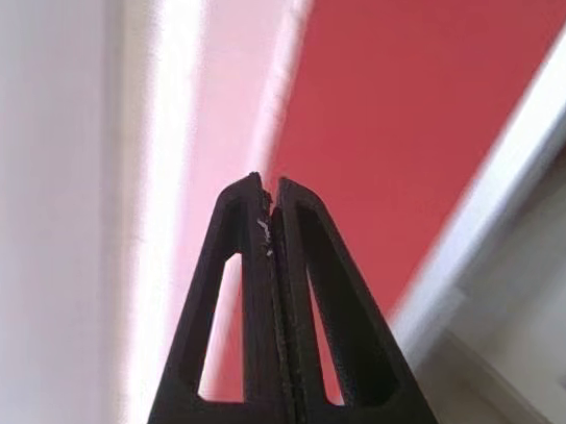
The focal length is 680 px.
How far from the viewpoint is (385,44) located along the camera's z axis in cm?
43.7

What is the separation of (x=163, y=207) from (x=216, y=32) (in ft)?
0.56

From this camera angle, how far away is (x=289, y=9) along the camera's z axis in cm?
47.6

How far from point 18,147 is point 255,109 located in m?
0.19

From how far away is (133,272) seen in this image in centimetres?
61.6

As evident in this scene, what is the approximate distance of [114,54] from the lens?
438 millimetres

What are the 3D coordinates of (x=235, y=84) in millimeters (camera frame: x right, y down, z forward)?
(-36, -92, 487)

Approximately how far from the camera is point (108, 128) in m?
0.48

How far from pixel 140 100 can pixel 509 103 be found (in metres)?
0.25

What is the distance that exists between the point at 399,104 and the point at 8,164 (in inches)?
10.19

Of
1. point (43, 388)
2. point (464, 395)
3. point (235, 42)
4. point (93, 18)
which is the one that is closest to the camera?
point (93, 18)

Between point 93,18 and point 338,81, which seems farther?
point 338,81

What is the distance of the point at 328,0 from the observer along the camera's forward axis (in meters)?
0.45

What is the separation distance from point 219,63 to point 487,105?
17.5 cm

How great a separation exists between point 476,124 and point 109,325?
398 mm

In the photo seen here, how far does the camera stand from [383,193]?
496 mm

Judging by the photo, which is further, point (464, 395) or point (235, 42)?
point (464, 395)

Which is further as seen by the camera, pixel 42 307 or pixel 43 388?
pixel 43 388

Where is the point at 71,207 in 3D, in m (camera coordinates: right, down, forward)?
(-0.161, -0.004, 0.496)

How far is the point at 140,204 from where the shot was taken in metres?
0.56

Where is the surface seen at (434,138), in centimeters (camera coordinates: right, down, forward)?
(9.4, -4.7, 44.1)

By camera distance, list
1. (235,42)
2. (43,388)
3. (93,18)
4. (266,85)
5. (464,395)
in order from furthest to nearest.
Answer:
1. (464,395)
2. (43,388)
3. (266,85)
4. (235,42)
5. (93,18)

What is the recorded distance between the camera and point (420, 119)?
1.453ft
